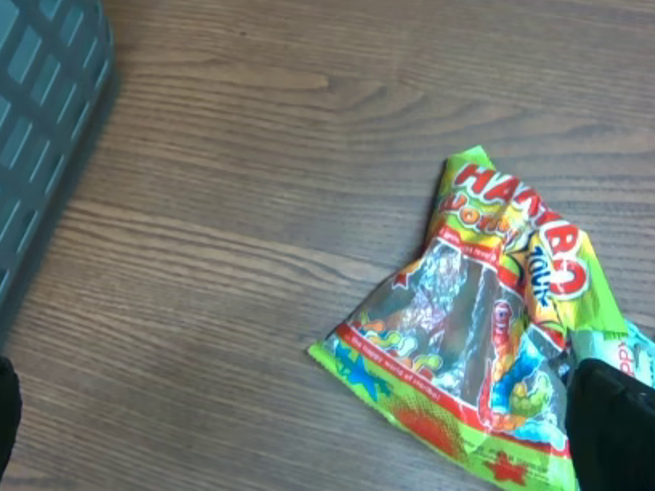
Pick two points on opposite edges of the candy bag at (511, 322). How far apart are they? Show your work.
True size: about 13.5 cm
Endpoints: (424, 441), (579, 231)
Size in the image = sqrt((579 - 424)^2 + (441 - 231)^2) = 261 px
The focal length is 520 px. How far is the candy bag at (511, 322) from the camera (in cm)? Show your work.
Distance = focal length * true size / size in the image = 520 * 13.5 / 261 = 26.9 cm
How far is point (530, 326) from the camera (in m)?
0.261
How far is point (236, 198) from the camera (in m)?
0.341
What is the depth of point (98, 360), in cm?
31.7
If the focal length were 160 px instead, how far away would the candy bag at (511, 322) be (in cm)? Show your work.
Distance = focal length * true size / size in the image = 160 * 13.5 / 261 = 8.3 cm
